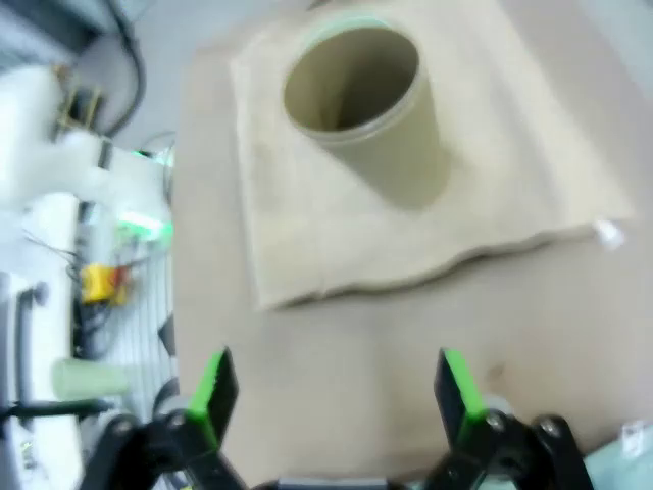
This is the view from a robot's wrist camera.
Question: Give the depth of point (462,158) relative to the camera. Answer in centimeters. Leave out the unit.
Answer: 31.7

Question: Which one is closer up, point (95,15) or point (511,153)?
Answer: point (511,153)

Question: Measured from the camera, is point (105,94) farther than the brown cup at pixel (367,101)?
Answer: Yes

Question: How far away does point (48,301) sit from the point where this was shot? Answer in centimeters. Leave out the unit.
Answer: 78.9

